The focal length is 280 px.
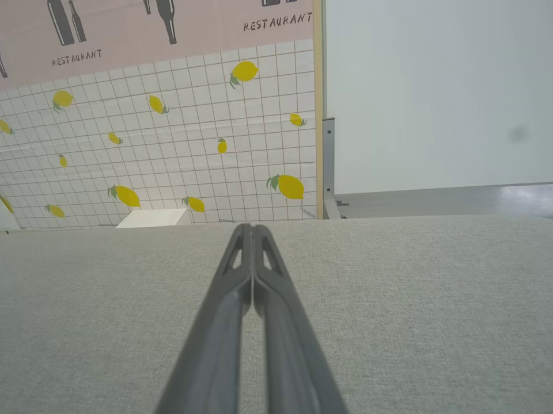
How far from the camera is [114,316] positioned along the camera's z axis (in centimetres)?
27.7

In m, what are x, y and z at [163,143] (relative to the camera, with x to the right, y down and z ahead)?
(-0.363, -0.207, 0.884)

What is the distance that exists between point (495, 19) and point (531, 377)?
3.362ft

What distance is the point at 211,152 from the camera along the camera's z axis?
2.928ft

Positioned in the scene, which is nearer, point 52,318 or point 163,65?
point 52,318

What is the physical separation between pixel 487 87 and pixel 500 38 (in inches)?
5.46

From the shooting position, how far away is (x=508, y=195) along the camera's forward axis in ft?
3.635

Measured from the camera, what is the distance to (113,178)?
37.52 inches

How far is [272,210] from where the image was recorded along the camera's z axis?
978mm

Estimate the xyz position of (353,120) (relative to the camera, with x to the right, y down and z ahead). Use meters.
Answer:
(0.262, -0.294, 0.998)

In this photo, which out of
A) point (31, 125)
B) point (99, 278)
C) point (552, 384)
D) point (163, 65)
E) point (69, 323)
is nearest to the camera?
point (552, 384)

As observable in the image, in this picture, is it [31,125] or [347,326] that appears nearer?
[347,326]

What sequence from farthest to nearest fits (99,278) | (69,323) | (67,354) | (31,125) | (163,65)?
1. (31,125)
2. (163,65)
3. (99,278)
4. (69,323)
5. (67,354)

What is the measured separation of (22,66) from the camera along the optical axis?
77.5 centimetres

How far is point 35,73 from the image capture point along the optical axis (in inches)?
30.94

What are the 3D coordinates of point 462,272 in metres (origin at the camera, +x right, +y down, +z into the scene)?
(0.191, 0.067, 0.314)

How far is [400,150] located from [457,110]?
20.2cm

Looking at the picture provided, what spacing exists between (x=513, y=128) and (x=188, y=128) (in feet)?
3.452

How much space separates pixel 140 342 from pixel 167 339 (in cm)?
2.6

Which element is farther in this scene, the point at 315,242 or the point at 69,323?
the point at 315,242

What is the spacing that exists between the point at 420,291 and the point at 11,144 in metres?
1.292

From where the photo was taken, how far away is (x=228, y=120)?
0.842 metres

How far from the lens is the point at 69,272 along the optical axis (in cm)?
35.2
